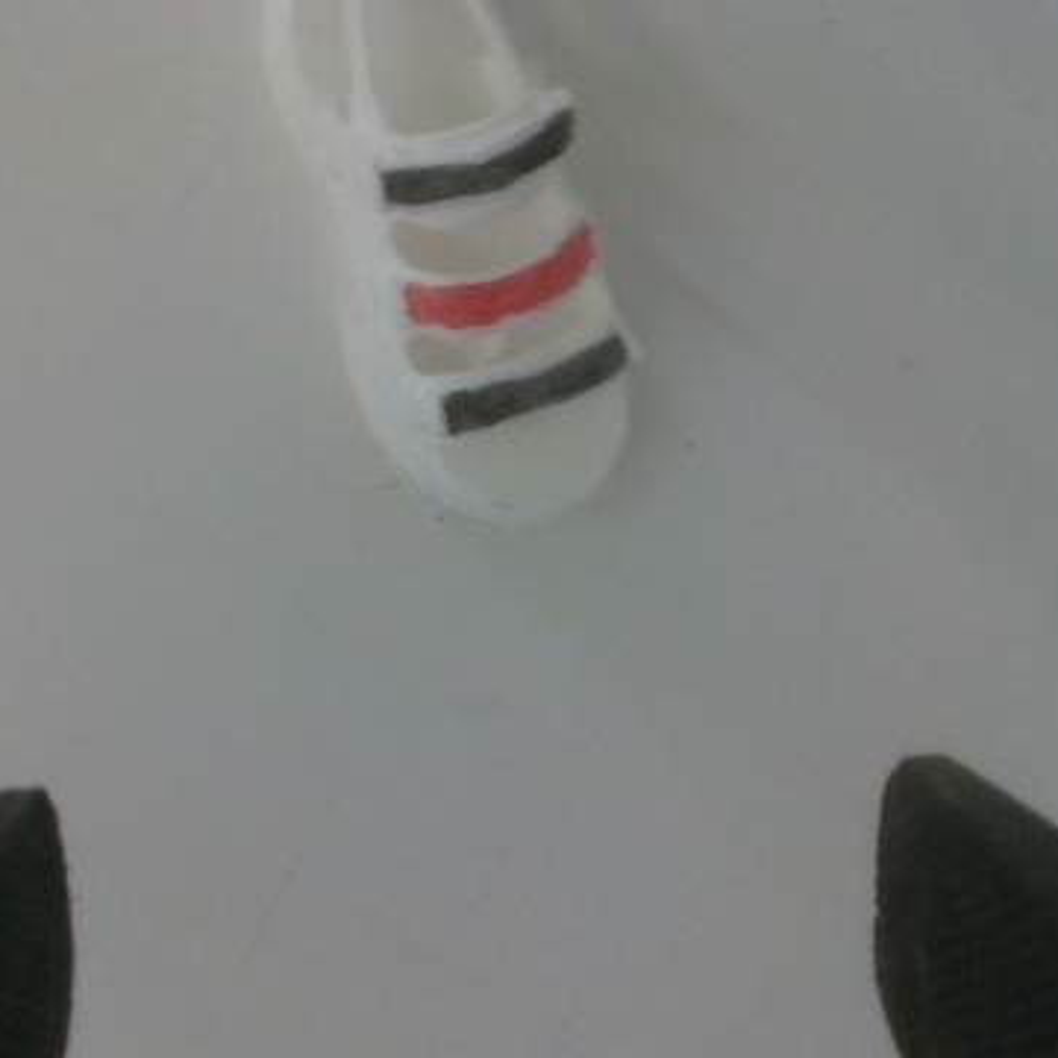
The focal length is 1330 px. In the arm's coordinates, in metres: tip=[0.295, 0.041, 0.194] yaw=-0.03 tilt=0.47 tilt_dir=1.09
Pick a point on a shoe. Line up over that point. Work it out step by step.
Shoe: pixel (492, 351)
Spot straight below the gripper: (303, 700)
Offset right in the image ≈ 0.041 m
Offset up in the image ≈ 0.073 m
Image right, in the arm's axes = (cos(yaw), sin(yaw)) = (cos(-0.03), sin(-0.03)) = (1.000, -0.030)
Image up, in the arm's axes = (-sin(yaw), cos(yaw)) = (0.030, 1.000)
Move = offset right × image right + offset up × image up = 0.041 × (1.000, -0.030) + 0.073 × (0.030, 1.000) = (0.043, 0.072) m
New position = tip + move = (0.295, 0.041) + (0.043, 0.072) = (0.338, 0.113) m
Length of the move = √(0.043² + 0.072²) = 0.084 m
Lined up before moving (within 0.02 m)? 0.084 ≥ 0.02, so no
